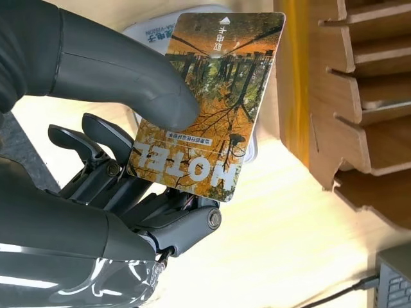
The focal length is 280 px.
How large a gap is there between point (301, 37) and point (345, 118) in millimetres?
66

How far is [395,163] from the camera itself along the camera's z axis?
6.04 inches

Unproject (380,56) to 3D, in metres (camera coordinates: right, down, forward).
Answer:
(0.090, -0.050, 0.146)

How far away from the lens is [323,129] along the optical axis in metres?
0.18

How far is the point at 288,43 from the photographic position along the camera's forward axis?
0.21 metres

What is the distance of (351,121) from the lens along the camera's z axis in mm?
157

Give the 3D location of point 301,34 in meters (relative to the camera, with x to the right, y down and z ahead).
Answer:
(0.064, -0.079, 0.187)

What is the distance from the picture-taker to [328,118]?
0.17 metres

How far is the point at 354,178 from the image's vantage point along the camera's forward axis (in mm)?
189

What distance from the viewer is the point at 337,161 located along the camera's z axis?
0.567 feet

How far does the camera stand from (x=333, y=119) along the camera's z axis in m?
0.17

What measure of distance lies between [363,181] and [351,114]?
0.188ft

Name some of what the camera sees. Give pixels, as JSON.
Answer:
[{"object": "card", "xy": [212, 96]}]
